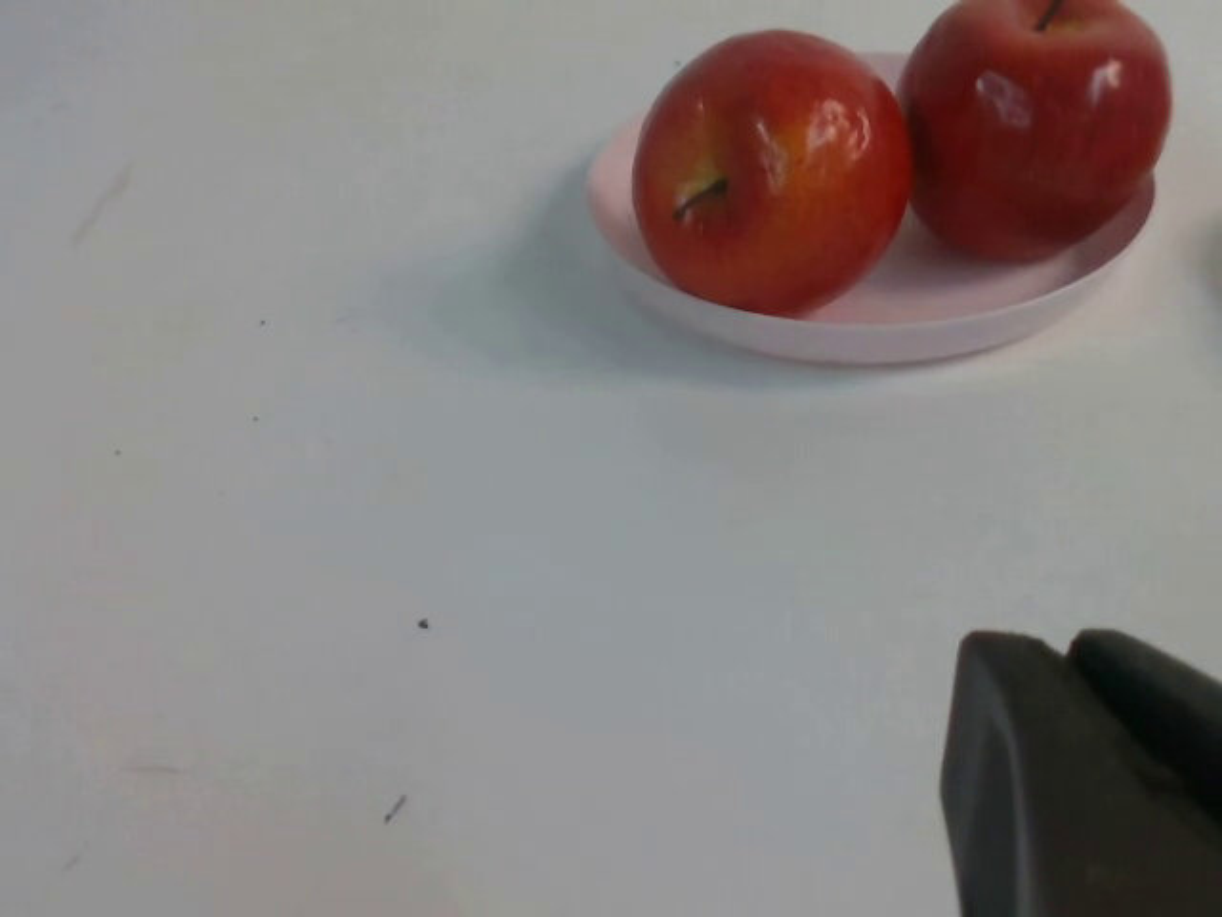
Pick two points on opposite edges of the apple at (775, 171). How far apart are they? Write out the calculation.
Actual size ≈ 7.7 cm
Opposite edges: (639, 138), (906, 204)
Size in pixels = √((906 - 639)² + (204 - 138)²) = 275 px
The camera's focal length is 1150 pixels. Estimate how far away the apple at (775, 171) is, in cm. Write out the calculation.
Depth = focal length × actual size / size in pixels = 1150 × 7.7 / 275 = 32.2 cm
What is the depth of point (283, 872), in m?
0.24
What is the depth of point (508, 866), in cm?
23.8
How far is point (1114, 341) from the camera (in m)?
0.34
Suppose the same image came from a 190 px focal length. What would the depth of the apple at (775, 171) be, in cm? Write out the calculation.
Depth = focal length × actual size / size in pixels = 190 × 7.7 / 275 = 5.3 cm
